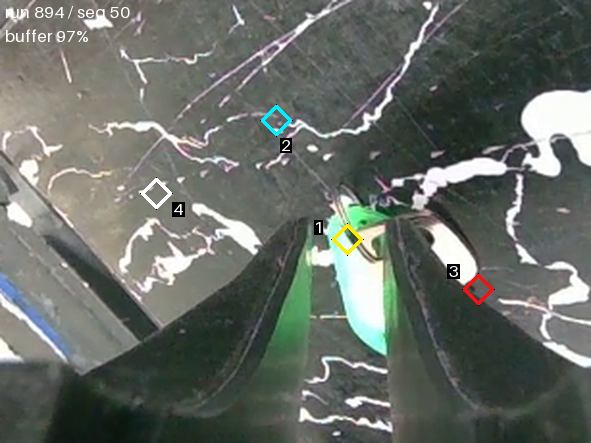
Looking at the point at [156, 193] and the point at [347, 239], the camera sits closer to the point at [347, 239].
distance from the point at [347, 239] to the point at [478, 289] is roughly 0.030 m
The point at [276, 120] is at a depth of 0.159 m.
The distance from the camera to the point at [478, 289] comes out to 0.159 m.
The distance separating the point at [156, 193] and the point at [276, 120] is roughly 0.061 m.
